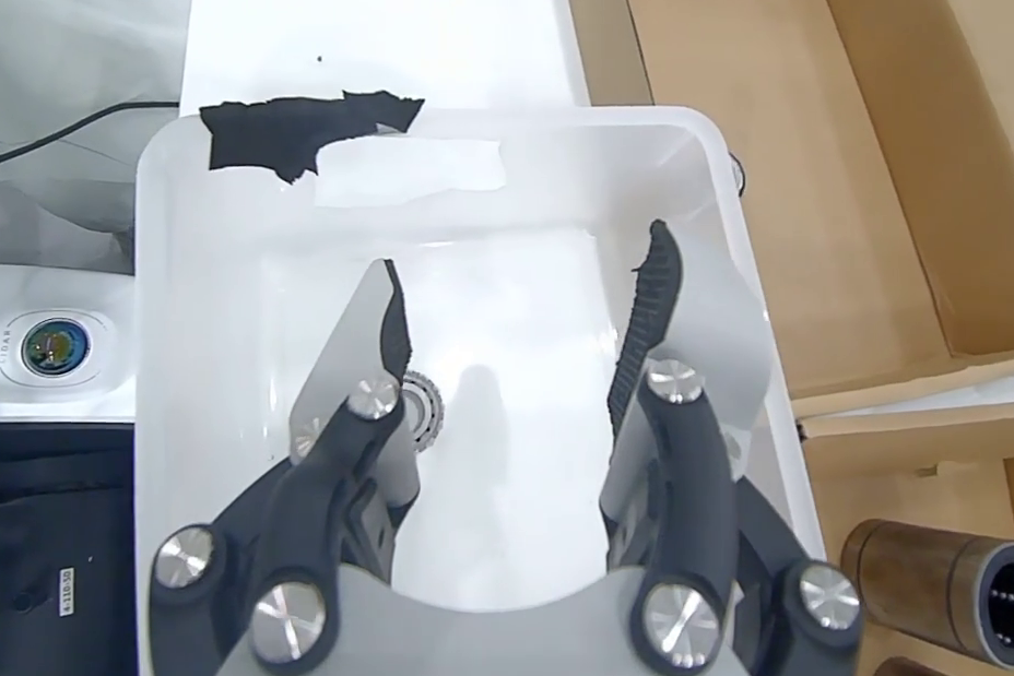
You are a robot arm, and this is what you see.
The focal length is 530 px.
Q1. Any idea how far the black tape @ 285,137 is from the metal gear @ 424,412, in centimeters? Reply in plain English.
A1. It's about 12.8 cm.

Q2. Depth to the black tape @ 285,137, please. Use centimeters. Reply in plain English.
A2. 16.7 cm, roughly.

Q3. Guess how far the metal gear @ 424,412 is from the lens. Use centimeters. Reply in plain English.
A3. The metal gear @ 424,412 sits about 23.0 cm away.

